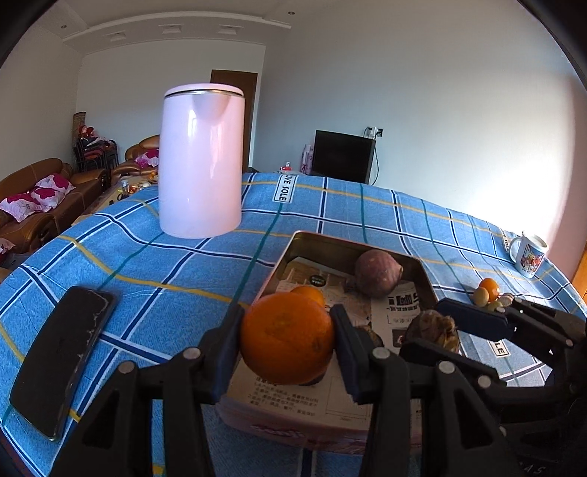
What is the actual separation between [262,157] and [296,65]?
70.20 inches

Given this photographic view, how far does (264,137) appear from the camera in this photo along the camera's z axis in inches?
146.73

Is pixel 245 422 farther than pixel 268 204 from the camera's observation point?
No

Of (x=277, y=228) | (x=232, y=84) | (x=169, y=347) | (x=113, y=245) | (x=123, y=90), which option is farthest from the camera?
(x=232, y=84)

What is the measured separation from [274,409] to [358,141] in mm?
1805

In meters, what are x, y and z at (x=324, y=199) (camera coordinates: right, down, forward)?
(0.061, -0.076, 0.440)

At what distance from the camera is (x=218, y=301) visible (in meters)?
0.196

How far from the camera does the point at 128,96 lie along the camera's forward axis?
252.0 cm

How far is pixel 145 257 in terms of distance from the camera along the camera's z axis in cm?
24.1

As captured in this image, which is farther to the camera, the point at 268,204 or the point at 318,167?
the point at 318,167

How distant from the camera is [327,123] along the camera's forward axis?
2.188 metres

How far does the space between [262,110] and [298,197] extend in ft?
13.169

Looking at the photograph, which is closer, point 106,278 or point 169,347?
point 169,347

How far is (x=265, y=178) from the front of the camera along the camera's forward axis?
46.3 centimetres

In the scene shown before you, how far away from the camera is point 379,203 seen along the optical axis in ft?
1.466

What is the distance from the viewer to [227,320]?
0.313 ft

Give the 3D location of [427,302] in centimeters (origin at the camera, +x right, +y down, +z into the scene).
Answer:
(12.9, 5.9, 18.5)

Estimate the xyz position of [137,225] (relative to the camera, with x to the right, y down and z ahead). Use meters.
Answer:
(-0.237, -0.024, 0.289)

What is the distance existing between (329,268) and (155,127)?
4.169 metres

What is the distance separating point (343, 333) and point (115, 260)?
275mm

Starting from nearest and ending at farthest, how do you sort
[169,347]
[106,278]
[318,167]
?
[169,347]
[106,278]
[318,167]

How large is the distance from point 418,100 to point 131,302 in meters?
1.834

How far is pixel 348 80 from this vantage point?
178.6cm
